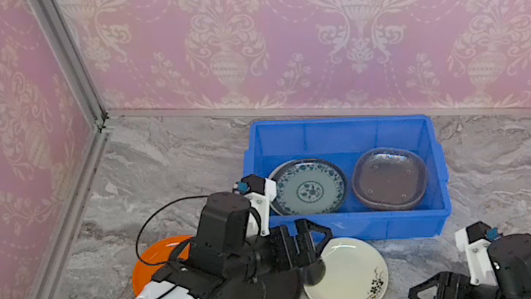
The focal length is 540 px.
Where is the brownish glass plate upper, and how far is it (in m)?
(388, 177), 1.100 m
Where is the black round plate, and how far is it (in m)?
(262, 296), 0.770 m
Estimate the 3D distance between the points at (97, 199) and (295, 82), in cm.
48.1
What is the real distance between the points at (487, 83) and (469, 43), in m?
0.12
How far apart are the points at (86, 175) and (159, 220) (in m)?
0.24
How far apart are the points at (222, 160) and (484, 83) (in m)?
0.60
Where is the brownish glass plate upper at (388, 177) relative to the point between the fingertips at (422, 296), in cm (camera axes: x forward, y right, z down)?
27.9, -2.0, -17.2
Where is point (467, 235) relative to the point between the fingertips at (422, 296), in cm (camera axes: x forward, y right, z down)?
-3.6, 5.9, -9.6
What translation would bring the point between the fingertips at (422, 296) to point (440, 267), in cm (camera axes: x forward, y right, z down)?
16.5, 6.2, -1.2
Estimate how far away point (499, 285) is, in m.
0.67
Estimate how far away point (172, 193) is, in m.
1.10
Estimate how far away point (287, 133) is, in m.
1.11
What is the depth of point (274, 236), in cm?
77.2
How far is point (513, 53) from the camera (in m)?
1.15
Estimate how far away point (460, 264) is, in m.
1.00
